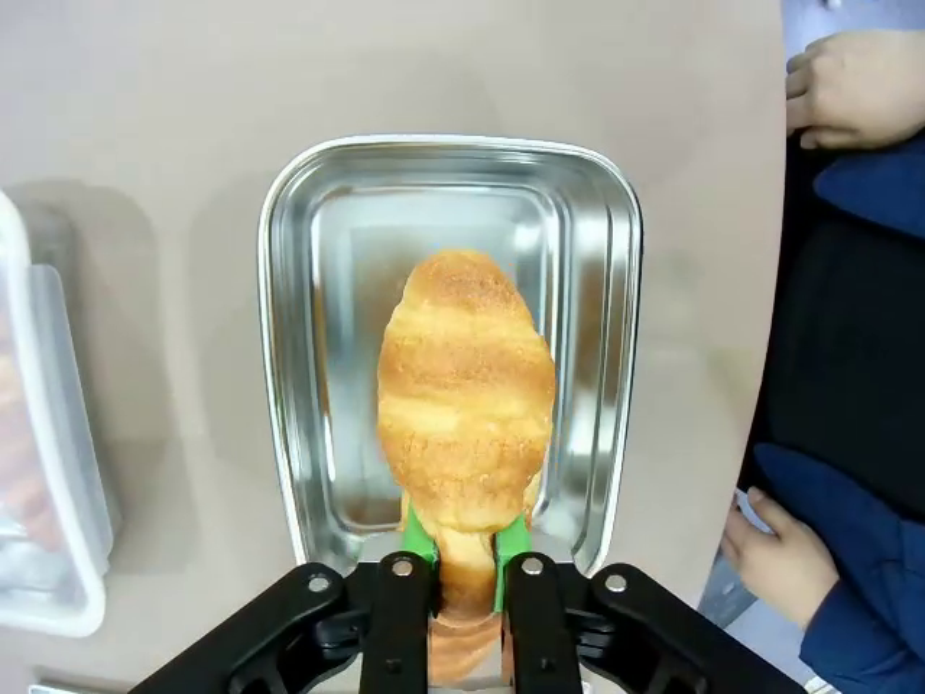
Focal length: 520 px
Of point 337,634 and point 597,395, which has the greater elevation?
point 337,634

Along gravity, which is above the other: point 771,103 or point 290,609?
point 290,609

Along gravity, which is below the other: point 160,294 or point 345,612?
point 160,294

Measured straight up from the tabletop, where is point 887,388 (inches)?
1.6

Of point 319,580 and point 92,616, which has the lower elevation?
point 92,616

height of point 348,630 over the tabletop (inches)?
5.5

